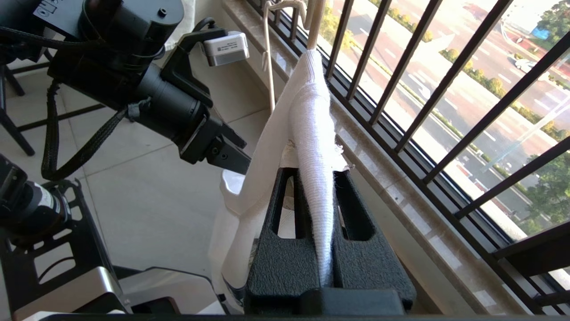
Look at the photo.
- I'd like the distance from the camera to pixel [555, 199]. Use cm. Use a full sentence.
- The estimated depth of pixel [555, 199] from the camera is 64.8 centimetres.
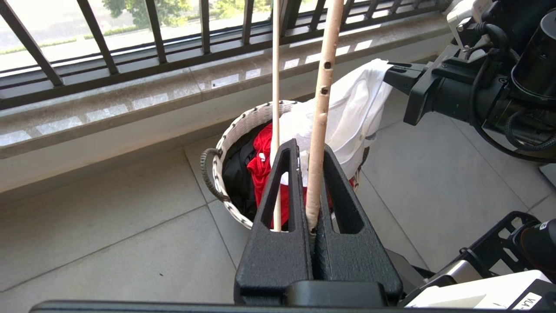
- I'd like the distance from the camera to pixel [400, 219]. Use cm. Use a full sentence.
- The estimated depth of pixel [400, 219] from the camera is 110.0 centimetres.
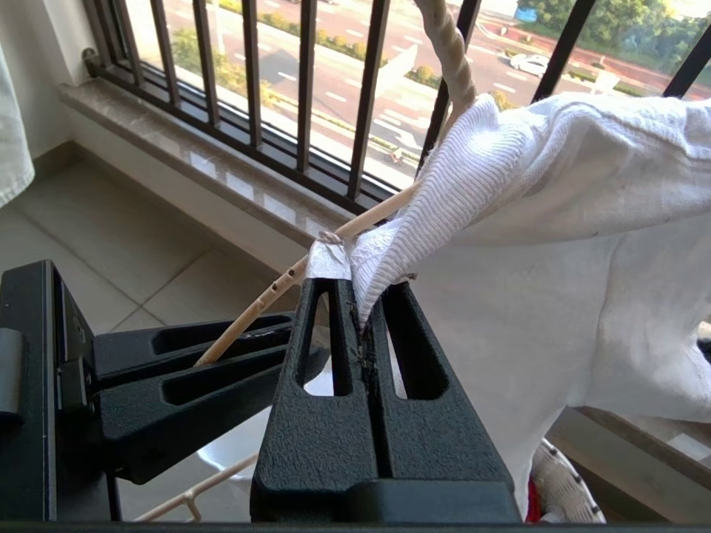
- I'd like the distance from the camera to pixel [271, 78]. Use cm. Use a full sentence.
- The estimated depth of pixel [271, 78] from the camera is 97.0 centimetres.
